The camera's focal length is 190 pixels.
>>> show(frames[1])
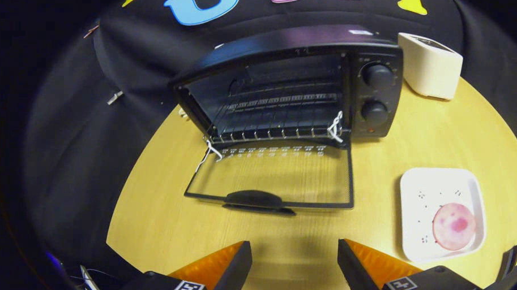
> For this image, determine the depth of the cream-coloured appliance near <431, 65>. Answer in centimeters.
About 23.2 cm
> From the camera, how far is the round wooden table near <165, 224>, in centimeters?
About 31.7 cm
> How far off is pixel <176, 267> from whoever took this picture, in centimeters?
About 24.3 cm
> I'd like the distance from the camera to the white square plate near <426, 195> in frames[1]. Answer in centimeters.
About 17.6 cm
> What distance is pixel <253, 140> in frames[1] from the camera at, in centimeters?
About 31.9 cm
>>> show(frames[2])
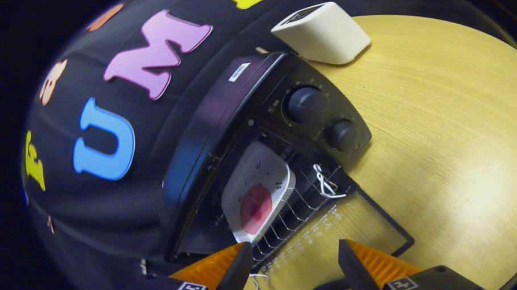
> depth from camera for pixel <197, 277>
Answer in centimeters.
About 7.7 cm
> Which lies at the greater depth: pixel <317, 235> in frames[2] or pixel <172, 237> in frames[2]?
Pixel <317, 235> in frames[2]
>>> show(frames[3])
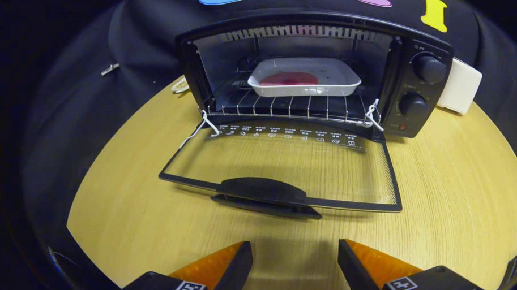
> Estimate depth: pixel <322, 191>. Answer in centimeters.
About 18.7 cm
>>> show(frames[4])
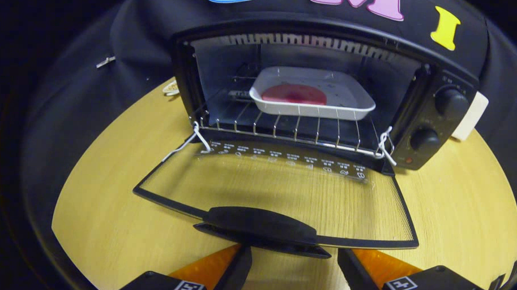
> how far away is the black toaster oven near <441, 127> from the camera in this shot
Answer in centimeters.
About 12.8 cm
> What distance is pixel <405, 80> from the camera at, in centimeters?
About 13.6 cm
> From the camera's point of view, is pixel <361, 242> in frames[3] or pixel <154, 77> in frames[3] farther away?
Pixel <154, 77> in frames[3]
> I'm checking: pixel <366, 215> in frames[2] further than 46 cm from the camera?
No
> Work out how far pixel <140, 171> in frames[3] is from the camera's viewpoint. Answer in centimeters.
About 27.5 cm
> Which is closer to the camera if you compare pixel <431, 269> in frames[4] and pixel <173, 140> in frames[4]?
Pixel <431, 269> in frames[4]
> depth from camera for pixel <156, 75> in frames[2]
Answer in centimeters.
About 55.7 cm
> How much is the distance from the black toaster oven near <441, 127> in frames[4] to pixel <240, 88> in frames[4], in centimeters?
About 28.6 cm
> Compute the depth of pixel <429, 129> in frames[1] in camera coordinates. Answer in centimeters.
About 24.9 cm
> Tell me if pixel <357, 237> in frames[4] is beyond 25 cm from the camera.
No
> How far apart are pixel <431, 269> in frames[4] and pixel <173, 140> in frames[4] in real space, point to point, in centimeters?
About 34.8 cm
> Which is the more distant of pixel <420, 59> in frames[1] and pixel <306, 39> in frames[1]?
Pixel <420, 59> in frames[1]
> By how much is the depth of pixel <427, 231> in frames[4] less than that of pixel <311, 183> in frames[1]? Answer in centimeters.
14.0 cm
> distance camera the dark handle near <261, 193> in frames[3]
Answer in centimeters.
About 16.4 cm
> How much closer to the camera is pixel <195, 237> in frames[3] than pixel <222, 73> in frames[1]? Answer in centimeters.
5.7 cm
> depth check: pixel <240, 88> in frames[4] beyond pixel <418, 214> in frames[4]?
Yes
